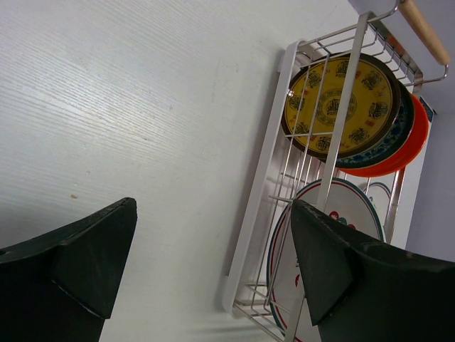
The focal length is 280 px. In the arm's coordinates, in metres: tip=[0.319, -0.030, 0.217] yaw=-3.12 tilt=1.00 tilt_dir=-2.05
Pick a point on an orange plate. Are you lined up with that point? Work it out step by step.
Orange plate: pixel (409, 149)
Where the gripper would land if it went straight down: (110, 180)
Gap right in the picture ≈ 0.352 m
Gap up in the picture ≈ 0.036 m
Picture right, in the arm's axes = (cos(yaw), sin(yaw)) = (cos(-3.12), sin(-3.12)) = (-1.000, -0.022)
Picture up, in the arm's axes = (-sin(yaw), cos(yaw)) = (0.022, -1.000)
Move = gap right · picture right + gap up · picture up = 0.352 · (-1.000, -0.022) + 0.036 · (0.022, -1.000) = (-0.351, -0.044) m
Target = tip + move = (0.319, -0.030) + (-0.351, -0.044) = (-0.032, -0.074) m
Distance to move = √((-0.351)² + (-0.044)²) = 0.354 m
Lined up (within 0.02 m)? 0.354 ≥ 0.02, so no
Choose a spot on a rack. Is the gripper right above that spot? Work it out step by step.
Rack: pixel (242, 301)
Where the gripper would land if it went straight down: (110, 180)
Gap right in the picture ≈ 0.185 m
Gap up in the picture ≈ -0.191 m
Picture right, in the arm's axes = (cos(yaw), sin(yaw)) = (cos(-3.12), sin(-3.12)) = (-1.000, -0.022)
Picture up, in the arm's axes = (-sin(yaw), cos(yaw)) = (0.022, -1.000)
Move = gap right · picture right + gap up · picture up = 0.185 · (-1.000, -0.022) + (-0.191) · (0.022, -1.000) = (-0.189, 0.187) m
Target = tip + move = (0.319, -0.030) + (-0.189, 0.187) = (0.130, 0.157) m
Distance to move = √((-0.189)² + 0.187²) = 0.266 m
Lined up (within 0.02 m)? 0.266 ≥ 0.02, so no
